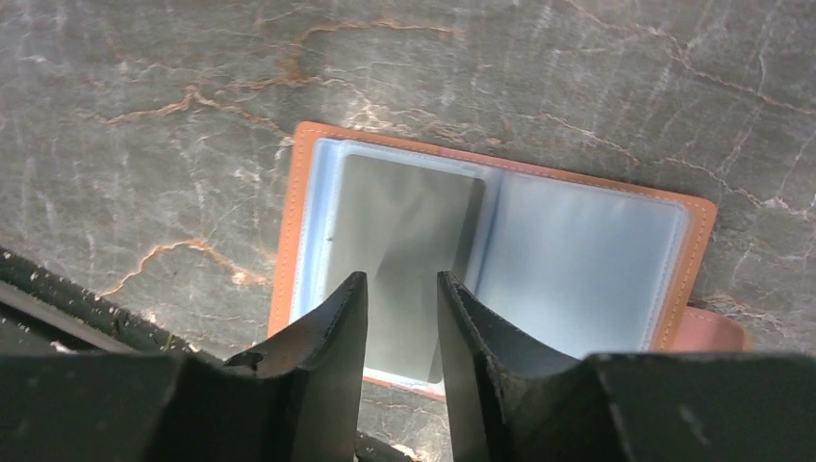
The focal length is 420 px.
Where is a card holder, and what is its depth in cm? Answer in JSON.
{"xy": [573, 247], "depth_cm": 14.8}
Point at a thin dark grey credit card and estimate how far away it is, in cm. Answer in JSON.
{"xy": [409, 207], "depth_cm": 15.9}
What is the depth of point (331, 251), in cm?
16.9
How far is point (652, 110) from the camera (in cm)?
14.8
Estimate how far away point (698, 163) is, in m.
0.149
